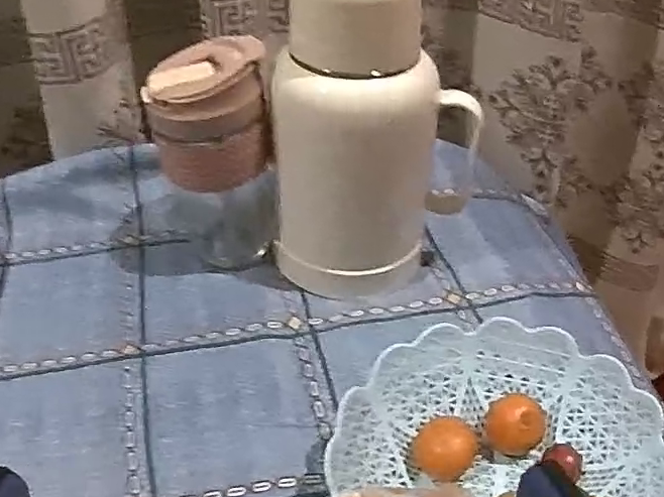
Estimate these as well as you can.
The pink cup at <202, 124> width?
=> 3.2 inches
What's the distance from my viewpoint to the pink cup at <202, 124>?
=> 15.8 inches
What distance is there between the white thermos at <354, 124> and the pink cup at <202, 124>?
=> 3.9 inches
